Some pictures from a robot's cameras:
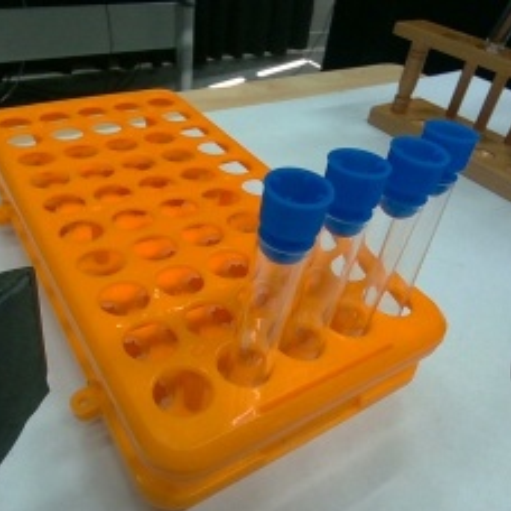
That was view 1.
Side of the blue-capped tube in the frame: right.
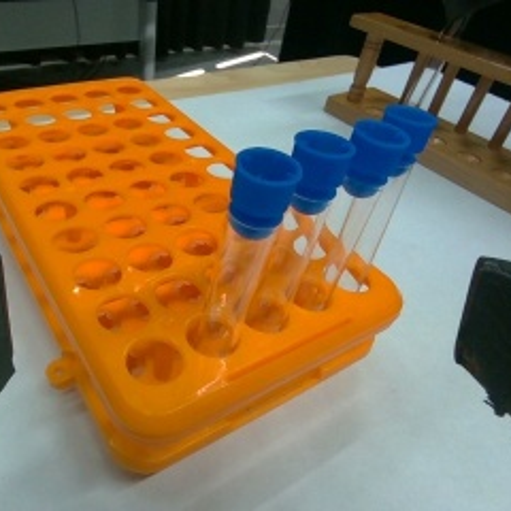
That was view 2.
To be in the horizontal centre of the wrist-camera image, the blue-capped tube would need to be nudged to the left.
